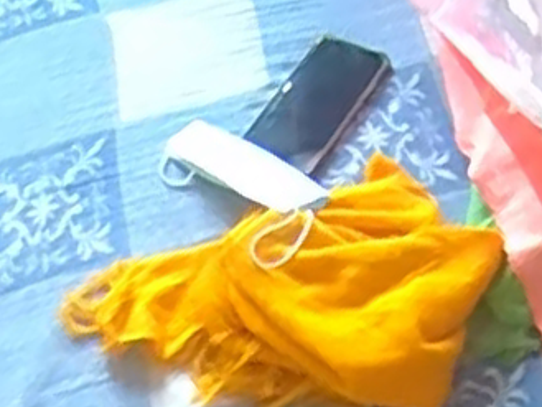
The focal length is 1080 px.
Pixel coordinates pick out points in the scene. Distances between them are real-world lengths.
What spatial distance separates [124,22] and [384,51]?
0.919ft

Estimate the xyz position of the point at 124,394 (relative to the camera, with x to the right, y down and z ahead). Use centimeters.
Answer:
(-11.4, 14.8, 85.2)

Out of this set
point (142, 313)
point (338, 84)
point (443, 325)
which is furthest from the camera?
point (338, 84)

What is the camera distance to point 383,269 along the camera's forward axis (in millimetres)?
827

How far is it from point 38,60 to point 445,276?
0.50 metres

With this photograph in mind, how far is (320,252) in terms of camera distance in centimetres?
83.8

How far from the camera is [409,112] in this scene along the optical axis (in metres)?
0.99

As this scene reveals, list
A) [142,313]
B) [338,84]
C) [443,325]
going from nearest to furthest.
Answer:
1. [443,325]
2. [142,313]
3. [338,84]

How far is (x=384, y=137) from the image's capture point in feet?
3.19

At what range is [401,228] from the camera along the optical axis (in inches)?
33.55

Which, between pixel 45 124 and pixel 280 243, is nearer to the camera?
pixel 280 243

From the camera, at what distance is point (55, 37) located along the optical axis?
1109mm

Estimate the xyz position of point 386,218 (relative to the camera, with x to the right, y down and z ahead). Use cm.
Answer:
(9.2, 1.2, 85.9)

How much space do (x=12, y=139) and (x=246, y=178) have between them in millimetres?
234

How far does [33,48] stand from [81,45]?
0.179ft

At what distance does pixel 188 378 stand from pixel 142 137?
0.883 feet

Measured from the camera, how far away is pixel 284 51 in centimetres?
105.5

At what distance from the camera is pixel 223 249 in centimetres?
85.5

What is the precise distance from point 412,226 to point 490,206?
70 mm

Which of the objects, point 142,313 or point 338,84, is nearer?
point 142,313

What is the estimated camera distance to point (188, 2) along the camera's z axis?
1.12 metres

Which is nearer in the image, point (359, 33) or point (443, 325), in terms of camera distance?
point (443, 325)

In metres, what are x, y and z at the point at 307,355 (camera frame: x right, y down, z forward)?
(0.026, 0.109, 0.785)
